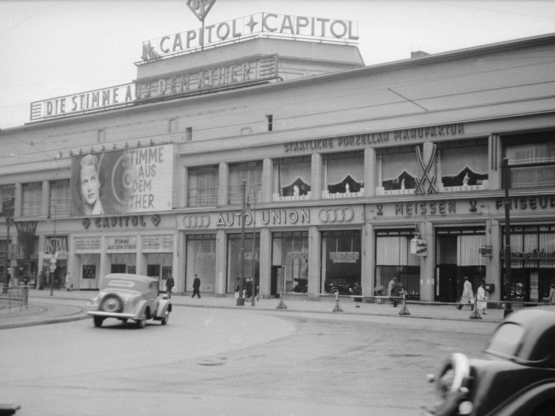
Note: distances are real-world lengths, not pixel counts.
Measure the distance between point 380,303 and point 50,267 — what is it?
34857 millimetres

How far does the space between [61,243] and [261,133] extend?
25.9m

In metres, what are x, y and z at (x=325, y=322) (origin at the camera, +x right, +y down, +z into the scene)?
(1.91, 4.59, 27.92)

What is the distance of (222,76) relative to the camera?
5853 cm

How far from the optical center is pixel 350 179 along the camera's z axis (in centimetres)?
4669

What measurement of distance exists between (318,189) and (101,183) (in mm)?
23981

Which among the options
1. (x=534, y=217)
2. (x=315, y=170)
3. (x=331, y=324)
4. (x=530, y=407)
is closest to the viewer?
(x=530, y=407)

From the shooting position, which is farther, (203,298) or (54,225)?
(54,225)

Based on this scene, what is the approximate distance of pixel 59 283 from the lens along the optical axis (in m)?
65.8

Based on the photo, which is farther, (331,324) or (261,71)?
(261,71)

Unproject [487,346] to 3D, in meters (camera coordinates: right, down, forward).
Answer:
(2.40, 1.59, 7.93)

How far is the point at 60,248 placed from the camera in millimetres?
66036

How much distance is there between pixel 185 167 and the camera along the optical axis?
56334 mm

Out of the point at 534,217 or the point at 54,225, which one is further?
the point at 54,225

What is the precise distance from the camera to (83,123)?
67.1m

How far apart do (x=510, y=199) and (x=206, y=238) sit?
80.7 ft

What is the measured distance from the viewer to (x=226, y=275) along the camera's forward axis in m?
52.7

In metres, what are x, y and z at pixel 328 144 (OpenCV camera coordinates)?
(3.45, -4.31, 47.29)

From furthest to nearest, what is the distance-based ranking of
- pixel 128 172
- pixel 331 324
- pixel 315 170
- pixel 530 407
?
pixel 128 172, pixel 315 170, pixel 331 324, pixel 530 407

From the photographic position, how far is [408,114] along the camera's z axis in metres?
43.3

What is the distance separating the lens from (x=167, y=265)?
5739 cm

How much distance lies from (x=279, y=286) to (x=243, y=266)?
7.53 meters

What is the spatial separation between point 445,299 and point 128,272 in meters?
29.1
